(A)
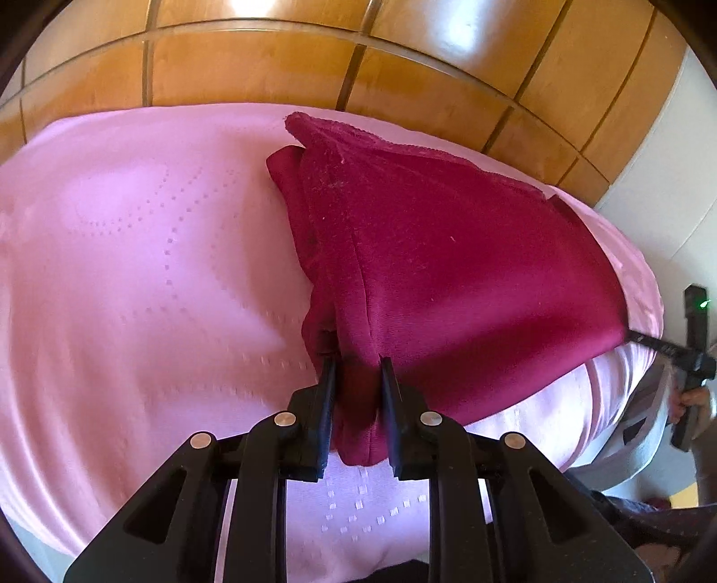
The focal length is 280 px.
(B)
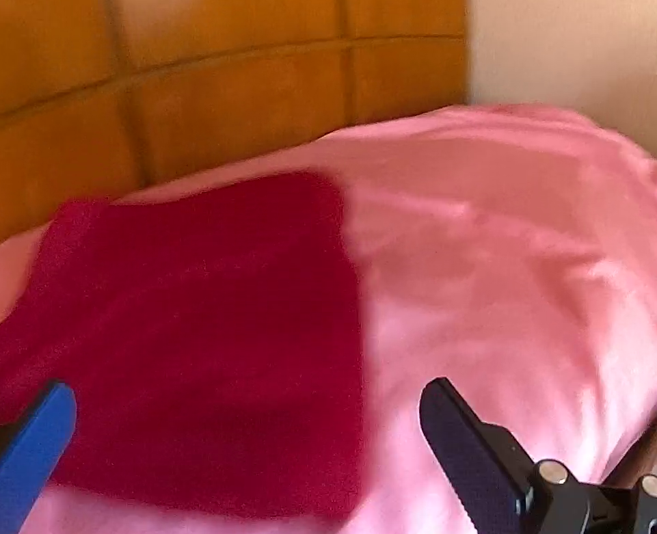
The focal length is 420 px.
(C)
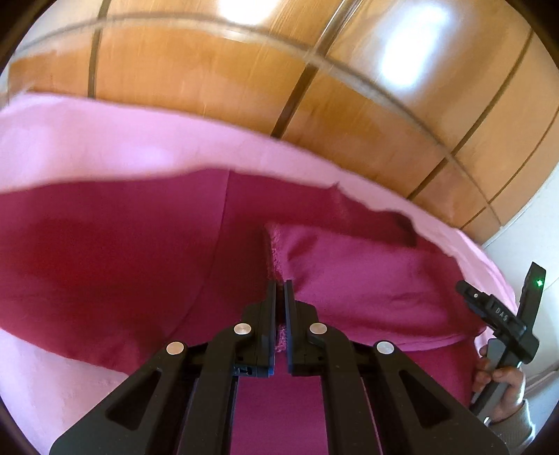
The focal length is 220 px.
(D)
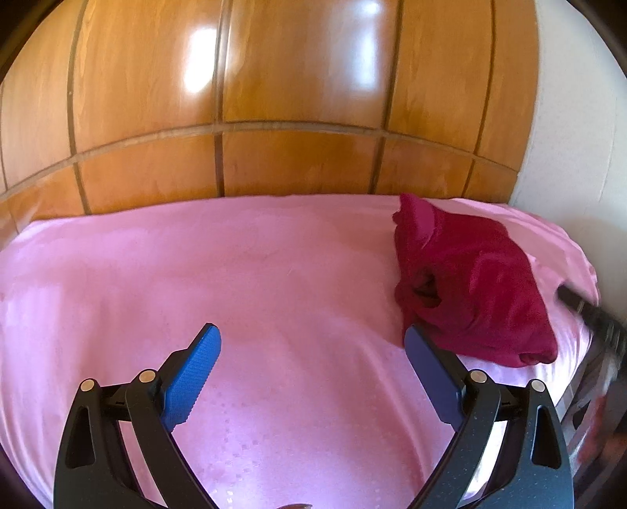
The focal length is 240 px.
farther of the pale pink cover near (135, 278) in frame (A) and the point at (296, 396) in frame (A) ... The pale pink cover near (135, 278) in frame (A).
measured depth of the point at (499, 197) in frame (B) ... 0.398 m.
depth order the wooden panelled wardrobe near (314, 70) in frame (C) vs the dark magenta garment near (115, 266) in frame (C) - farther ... The wooden panelled wardrobe.
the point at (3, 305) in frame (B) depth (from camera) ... 0.299 m.
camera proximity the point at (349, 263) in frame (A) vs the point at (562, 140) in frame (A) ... The point at (349, 263) in frame (A).
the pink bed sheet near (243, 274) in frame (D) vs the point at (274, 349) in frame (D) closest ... The point at (274, 349) in frame (D).
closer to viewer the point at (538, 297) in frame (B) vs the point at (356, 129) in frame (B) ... The point at (538, 297) in frame (B).
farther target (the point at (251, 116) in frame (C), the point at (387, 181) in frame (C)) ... The point at (387, 181) in frame (C).
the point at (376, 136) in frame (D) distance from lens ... 0.515 m.
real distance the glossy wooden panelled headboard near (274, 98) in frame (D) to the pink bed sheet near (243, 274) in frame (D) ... 0.375 m.
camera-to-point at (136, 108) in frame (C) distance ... 0.248 m.
